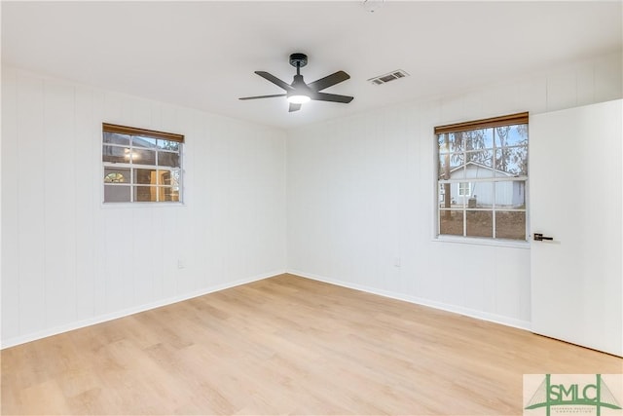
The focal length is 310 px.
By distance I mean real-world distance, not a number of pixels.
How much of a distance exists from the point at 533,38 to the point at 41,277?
4839mm

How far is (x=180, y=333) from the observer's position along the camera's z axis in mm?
3045

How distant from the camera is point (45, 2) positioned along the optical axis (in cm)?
190

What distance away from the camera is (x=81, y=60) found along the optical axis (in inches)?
106

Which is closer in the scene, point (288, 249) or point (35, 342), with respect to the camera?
point (35, 342)

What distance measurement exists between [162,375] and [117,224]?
1954 mm

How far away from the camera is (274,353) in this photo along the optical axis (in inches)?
104

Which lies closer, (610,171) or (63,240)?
(610,171)

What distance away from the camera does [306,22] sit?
2141 mm

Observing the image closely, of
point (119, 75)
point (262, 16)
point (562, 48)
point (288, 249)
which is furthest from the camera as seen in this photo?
point (288, 249)

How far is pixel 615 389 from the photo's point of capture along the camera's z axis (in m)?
2.12

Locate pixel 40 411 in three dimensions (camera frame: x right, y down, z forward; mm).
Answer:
(-1711, 1284, 1930)

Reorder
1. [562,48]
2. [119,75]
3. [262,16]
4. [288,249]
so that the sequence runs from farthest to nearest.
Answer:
1. [288,249]
2. [119,75]
3. [562,48]
4. [262,16]

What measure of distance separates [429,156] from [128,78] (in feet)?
11.3

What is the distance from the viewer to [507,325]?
3.18 meters

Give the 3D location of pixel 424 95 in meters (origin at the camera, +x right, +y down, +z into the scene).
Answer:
(1.35, -1.33, 3.65)

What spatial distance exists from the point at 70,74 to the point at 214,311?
2.87 meters

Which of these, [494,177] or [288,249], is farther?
[288,249]

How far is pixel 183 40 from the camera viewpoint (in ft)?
7.75

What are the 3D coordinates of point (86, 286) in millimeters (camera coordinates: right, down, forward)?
(-2412, 844, 3273)

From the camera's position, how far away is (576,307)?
2.72 metres

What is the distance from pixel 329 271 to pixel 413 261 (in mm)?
1430

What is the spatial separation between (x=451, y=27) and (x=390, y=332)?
2.69 m
